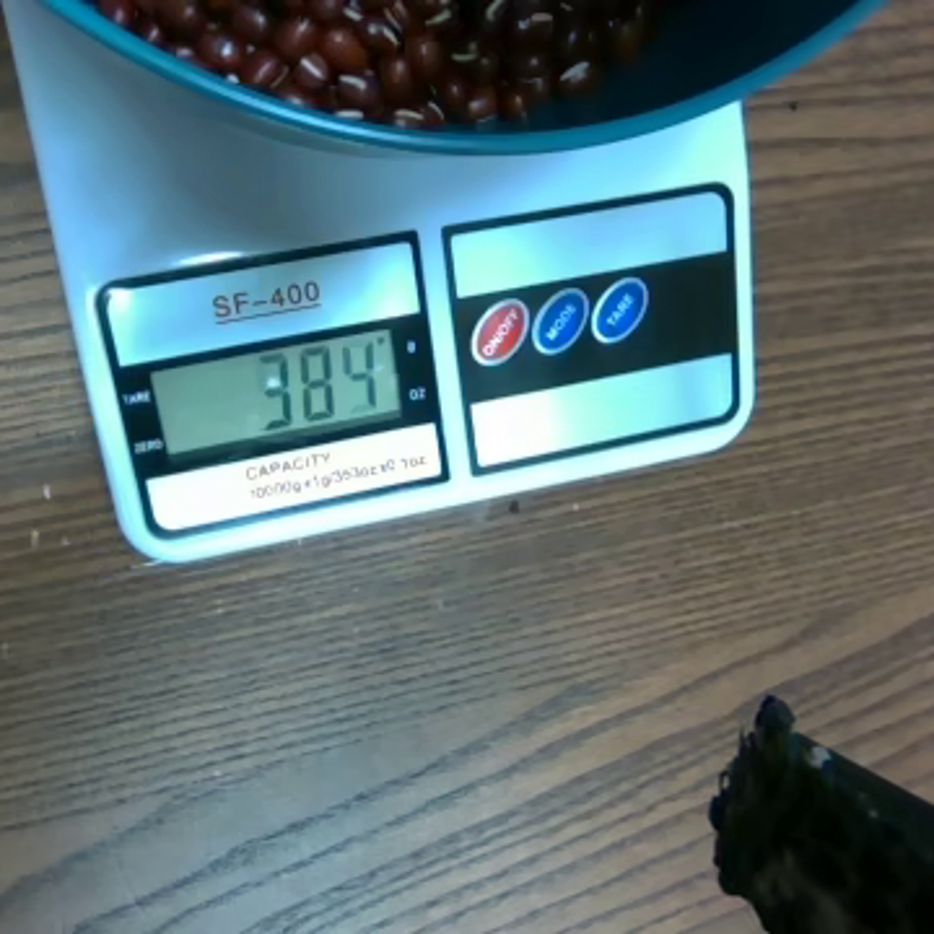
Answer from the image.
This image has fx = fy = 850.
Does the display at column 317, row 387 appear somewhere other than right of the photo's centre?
yes
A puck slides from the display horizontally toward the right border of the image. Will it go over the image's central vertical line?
yes
